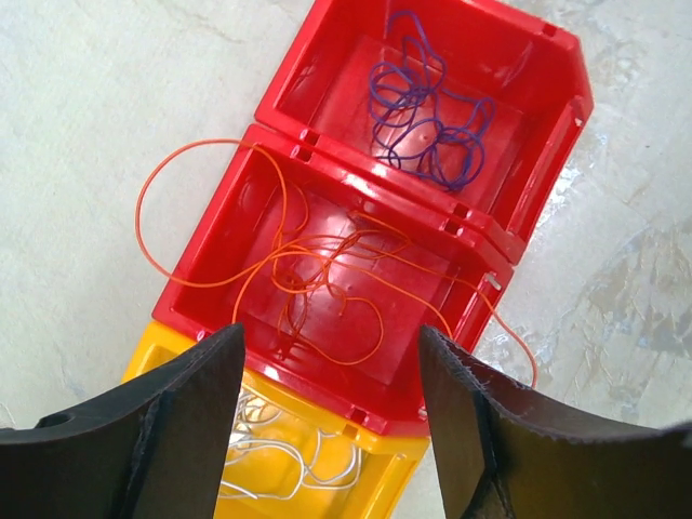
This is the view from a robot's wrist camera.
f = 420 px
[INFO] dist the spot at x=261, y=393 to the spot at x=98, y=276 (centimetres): 16.8
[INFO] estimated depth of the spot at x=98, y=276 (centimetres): 30.4
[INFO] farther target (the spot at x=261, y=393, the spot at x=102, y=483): spot at x=261, y=393
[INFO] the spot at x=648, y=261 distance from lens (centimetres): 30.1
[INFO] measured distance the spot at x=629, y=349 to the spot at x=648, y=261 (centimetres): 6.5
